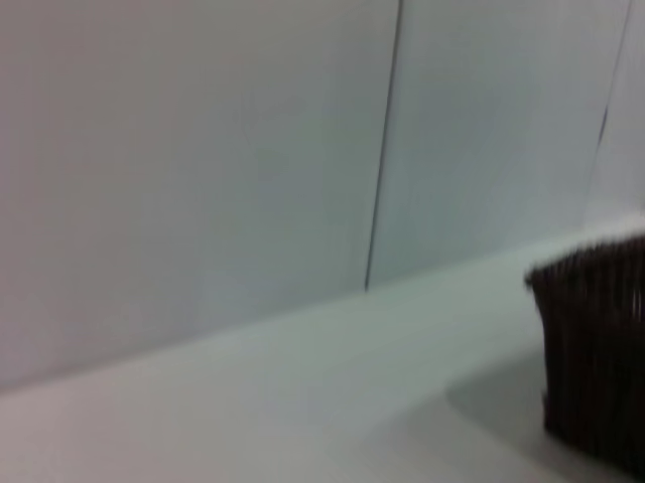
Is distance camera to pixel (421, 52) smaller than 24 cm? Reply YES or NO.
=> NO
Which is nearest the camera out of pixel (278, 158) and pixel (74, 407)?
=> pixel (74, 407)
which one is more distant pixel (537, 175) or pixel (350, 450)
=> pixel (537, 175)
